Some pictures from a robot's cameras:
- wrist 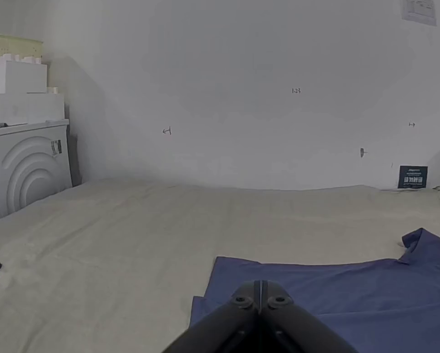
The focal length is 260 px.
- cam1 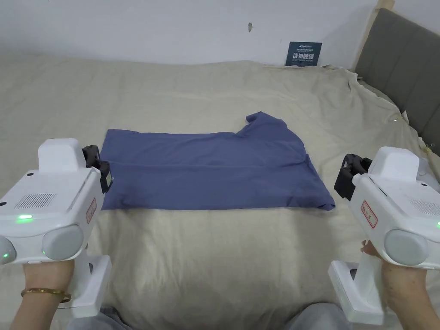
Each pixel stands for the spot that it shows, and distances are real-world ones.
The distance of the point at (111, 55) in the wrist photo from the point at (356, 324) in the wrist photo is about 156.3 centimeters.
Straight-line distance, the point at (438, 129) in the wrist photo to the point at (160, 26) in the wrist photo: 156.2 centimeters.
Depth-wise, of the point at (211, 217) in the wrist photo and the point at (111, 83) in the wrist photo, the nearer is the point at (211, 217) in the wrist photo.
